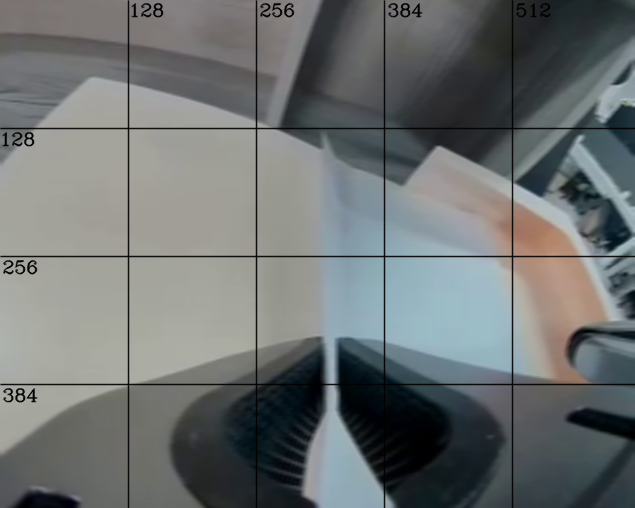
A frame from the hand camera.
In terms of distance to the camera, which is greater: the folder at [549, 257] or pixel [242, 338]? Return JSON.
{"result": "folder at [549, 257]"}
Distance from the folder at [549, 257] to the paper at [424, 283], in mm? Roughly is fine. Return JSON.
{"result_mm": 190}
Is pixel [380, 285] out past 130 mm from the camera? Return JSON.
{"result": true}
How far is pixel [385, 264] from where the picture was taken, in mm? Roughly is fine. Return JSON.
{"result_mm": 189}
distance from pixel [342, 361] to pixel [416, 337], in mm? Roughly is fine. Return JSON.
{"result_mm": 82}
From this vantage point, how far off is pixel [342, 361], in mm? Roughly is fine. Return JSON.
{"result_mm": 107}
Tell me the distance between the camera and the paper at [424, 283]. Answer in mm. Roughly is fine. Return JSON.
{"result_mm": 194}
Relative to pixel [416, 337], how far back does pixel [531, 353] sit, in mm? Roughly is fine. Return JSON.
{"result_mm": 34}
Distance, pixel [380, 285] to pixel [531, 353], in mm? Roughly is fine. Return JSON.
{"result_mm": 173}
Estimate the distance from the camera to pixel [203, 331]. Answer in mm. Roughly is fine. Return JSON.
{"result_mm": 124}
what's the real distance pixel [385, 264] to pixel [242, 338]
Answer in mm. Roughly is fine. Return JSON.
{"result_mm": 110}
